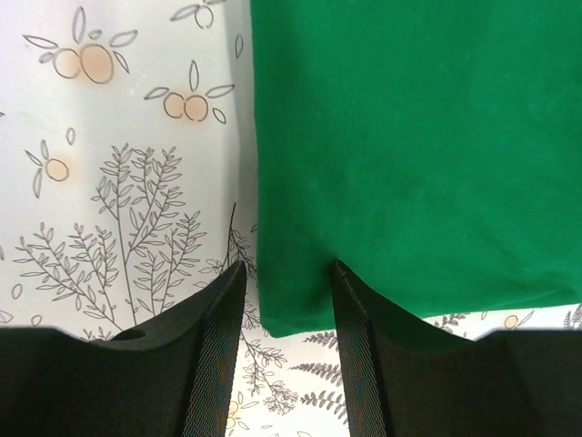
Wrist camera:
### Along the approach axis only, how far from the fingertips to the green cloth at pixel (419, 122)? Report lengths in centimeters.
4.2 cm ahead.

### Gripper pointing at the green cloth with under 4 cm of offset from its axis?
no

